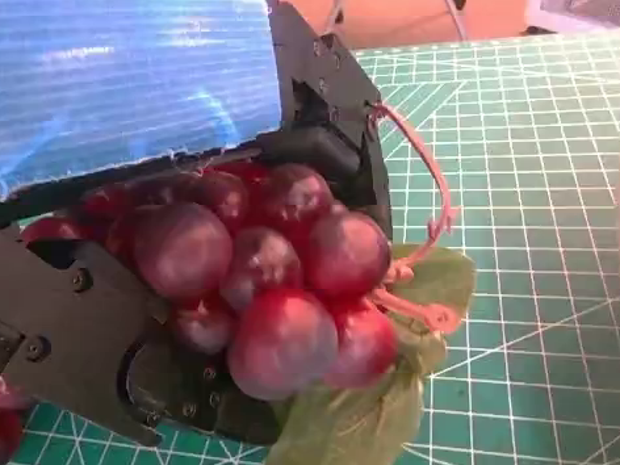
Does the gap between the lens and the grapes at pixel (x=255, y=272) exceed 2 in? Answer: yes
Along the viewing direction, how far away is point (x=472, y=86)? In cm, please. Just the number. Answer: 25.1
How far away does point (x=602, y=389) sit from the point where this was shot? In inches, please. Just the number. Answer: 5.1
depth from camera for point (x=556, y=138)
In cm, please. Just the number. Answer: 21.0
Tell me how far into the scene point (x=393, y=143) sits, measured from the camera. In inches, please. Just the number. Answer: 8.8
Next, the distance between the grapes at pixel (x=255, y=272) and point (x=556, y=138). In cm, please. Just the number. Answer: 16.3
